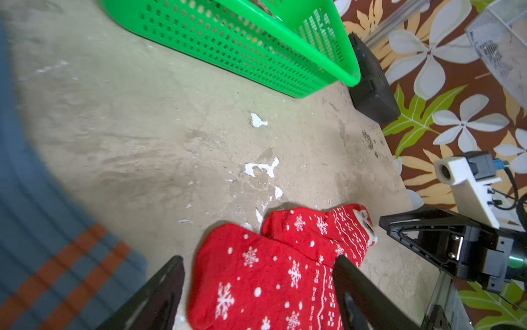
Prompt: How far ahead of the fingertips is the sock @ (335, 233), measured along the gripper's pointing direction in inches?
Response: 5.3 in

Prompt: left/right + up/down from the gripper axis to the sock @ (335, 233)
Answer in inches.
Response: Right: 4.2 in and down: 4.7 in

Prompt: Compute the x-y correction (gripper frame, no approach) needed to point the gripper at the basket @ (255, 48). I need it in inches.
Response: Left: 0.3 in and up: 4.0 in

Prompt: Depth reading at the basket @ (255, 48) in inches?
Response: 8.5 in

